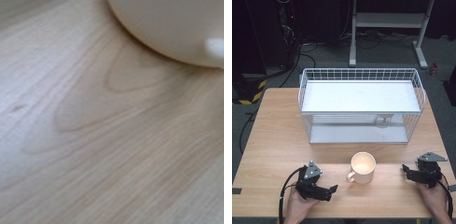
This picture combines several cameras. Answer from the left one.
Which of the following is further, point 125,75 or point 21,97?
point 125,75

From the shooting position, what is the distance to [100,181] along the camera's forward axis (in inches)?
5.11

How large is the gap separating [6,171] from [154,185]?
52mm

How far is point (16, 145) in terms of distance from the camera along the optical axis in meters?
0.127

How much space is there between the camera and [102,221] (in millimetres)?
122

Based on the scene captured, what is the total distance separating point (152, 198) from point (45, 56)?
0.229ft

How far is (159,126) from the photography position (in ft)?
0.497

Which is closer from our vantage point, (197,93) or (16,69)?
(16,69)

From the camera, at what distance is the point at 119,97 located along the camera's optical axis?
15.3cm

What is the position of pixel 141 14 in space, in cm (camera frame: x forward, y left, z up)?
(16.0, -1.1, 3.9)

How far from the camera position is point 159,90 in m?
0.162

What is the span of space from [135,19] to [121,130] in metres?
0.049

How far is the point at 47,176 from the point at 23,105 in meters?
0.029

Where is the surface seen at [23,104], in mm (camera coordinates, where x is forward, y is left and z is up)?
(137, 33, 3)

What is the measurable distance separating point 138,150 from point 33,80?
48mm

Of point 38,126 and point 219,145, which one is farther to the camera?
point 219,145

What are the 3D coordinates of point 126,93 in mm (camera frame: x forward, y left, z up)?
(155, -5, 7)

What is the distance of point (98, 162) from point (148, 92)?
4.1 centimetres

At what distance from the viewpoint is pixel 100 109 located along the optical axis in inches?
5.79

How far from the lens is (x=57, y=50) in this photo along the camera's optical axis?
157mm

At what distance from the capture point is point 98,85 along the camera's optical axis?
0.504 ft
